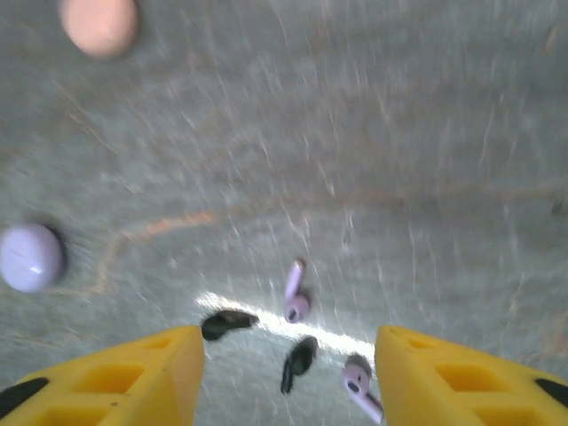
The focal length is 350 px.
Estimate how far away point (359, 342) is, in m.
0.18
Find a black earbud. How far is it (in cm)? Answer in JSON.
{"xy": [298, 361], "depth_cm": 19.1}
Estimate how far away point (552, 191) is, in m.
0.15
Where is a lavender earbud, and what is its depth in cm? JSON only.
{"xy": [296, 303], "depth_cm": 18.3}
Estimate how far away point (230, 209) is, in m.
0.21
